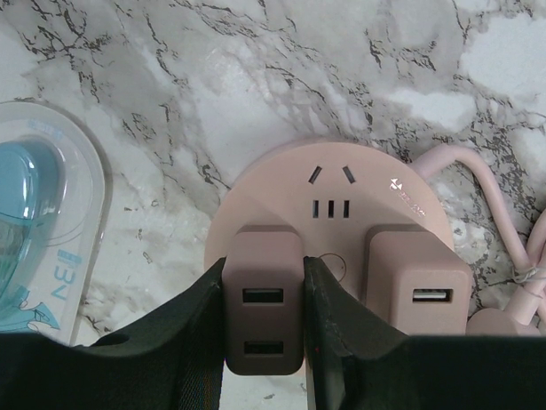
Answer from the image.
Should a gripper that must stay clear of the mauve-brown plug at column 265, row 303 avoid moving right from the dusty-pink round socket at column 352, row 190, as seen by the camera? No
If the dusty-pink round socket at column 352, row 190 shifted slightly left in the frame, would the horizontal distance between the dusty-pink round socket at column 352, row 190 and the mauve-brown plug at column 265, row 303 shrink? Yes
